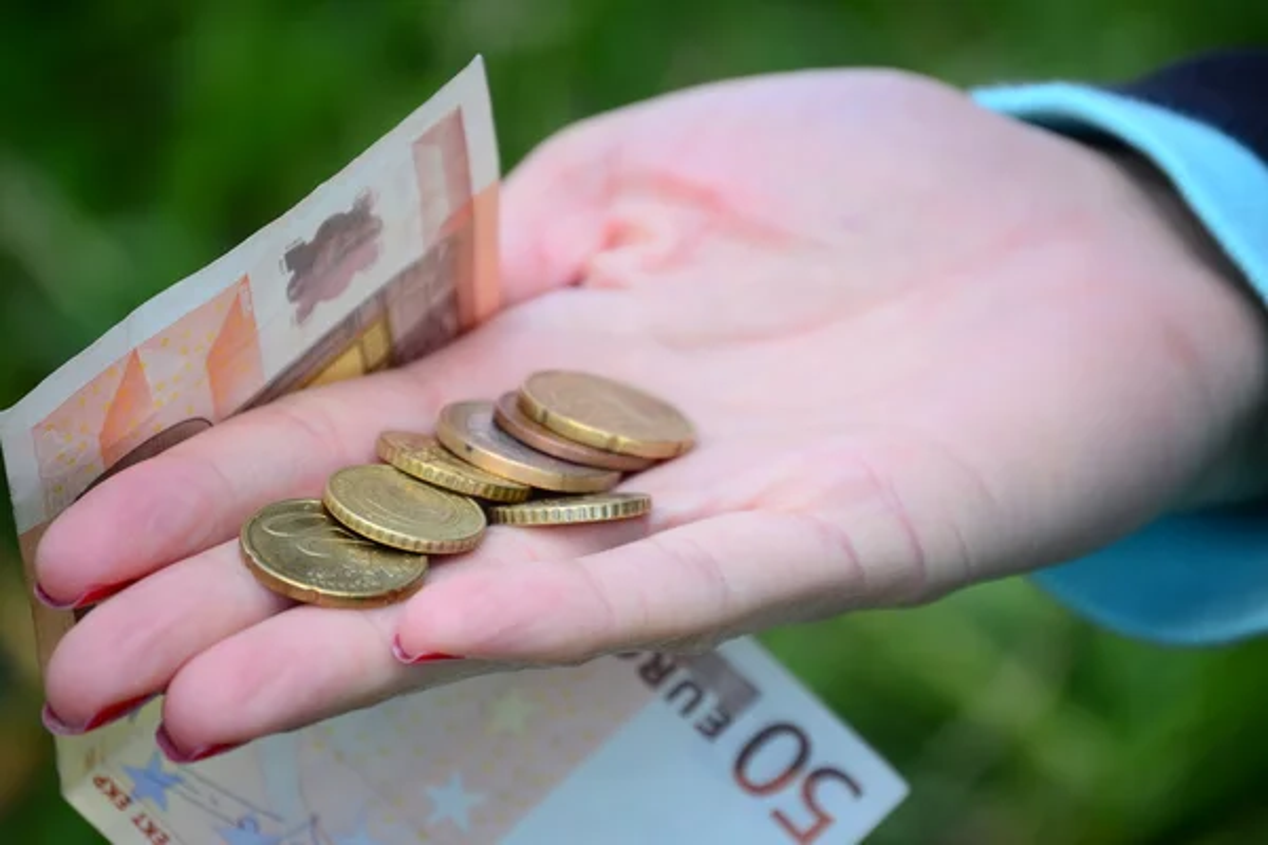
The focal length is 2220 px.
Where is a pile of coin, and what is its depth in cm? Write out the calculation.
Location: (465, 489)
Edge pixels: (250, 569), (673, 408)
Apparent size = sqrt((673 - 250)**2 + (569 - 408)**2) = 453 px
True size ~ 5.9 cm
Depth = focal length * true size / apparent size = 2220 * 5.9 / 453 = 28.9 cm
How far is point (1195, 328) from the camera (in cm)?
35.1
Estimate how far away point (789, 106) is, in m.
0.381
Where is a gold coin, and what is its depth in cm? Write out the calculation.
Location: (324, 558)
Edge pixels: (241, 533), (417, 588)
Apparent size = sqrt((417 - 241)**2 + (588 - 533)**2) = 184 px
True size ~ 2.2 cm
Depth = focal length * true size / apparent size = 2220 * 2.2 / 184 = 26.5 cm
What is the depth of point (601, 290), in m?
0.355
